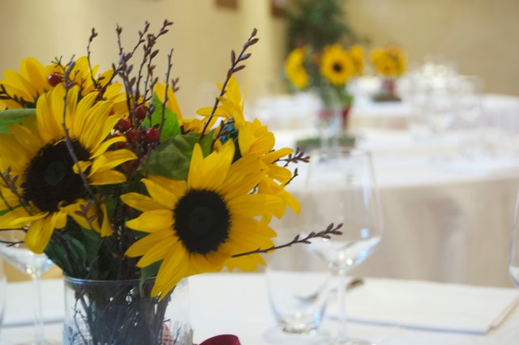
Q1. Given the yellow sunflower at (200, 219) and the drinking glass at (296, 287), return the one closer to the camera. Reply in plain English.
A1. In the depth comparison of the yellow sunflower at (200, 219) and the drinking glass at (296, 287), the closer one is the yellow sunflower.

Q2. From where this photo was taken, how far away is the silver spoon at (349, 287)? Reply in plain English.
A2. The silver spoon at (349, 287) sits 1320 mm from the camera.

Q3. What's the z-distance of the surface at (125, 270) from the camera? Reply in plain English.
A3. The surface at (125, 270) appears at a camera distance of 899 mm.

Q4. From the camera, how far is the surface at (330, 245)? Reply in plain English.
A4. By my estimate, the surface at (330, 245) is 1139 mm from the camera.

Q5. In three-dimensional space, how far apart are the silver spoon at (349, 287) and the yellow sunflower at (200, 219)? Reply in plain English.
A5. The direct distance between the silver spoon at (349, 287) and the yellow sunflower at (200, 219) works out to 477 mm.

